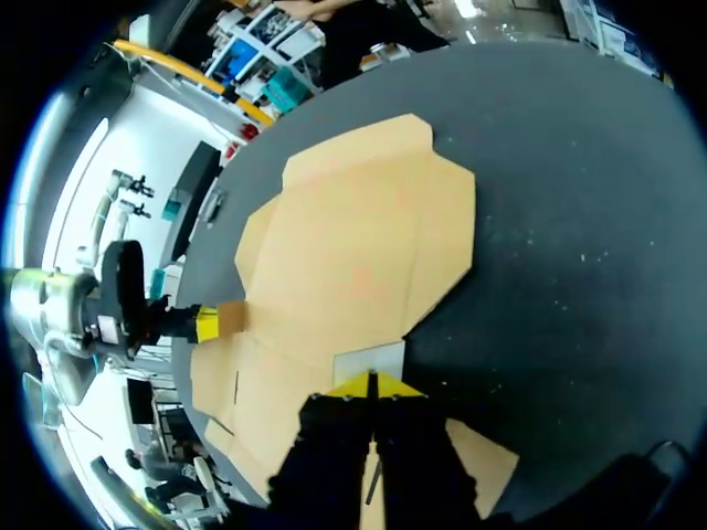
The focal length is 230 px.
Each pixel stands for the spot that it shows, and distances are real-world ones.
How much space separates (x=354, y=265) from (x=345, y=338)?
5.1 centimetres

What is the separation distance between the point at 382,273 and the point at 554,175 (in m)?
0.134

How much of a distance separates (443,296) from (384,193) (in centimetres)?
9.3

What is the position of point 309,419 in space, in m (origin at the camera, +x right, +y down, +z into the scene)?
(-0.019, 0.042, 0.062)

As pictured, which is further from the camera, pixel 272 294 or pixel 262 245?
pixel 262 245

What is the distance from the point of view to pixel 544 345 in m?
0.089

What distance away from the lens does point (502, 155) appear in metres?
0.122

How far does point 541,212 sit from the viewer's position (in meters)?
0.102

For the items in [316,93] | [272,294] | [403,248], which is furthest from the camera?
[316,93]

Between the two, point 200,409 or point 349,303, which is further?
point 200,409

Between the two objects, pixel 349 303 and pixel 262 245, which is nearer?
pixel 349 303

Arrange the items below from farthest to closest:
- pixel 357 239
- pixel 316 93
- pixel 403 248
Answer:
pixel 316 93, pixel 357 239, pixel 403 248

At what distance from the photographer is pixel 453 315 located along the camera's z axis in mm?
120

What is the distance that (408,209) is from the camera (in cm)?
14.9

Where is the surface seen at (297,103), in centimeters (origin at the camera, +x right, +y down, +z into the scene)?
(-76.6, -192.1, 182.4)

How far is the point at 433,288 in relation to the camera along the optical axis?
0.394 ft

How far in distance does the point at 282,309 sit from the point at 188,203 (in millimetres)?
1261

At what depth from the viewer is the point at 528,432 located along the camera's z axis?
79 mm

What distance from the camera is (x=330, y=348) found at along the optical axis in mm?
156

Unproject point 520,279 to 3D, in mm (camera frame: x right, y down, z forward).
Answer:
(80, -2, 103)

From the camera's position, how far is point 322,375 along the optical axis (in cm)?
15.6

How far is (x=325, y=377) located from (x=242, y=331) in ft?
0.441

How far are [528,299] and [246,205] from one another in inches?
15.02
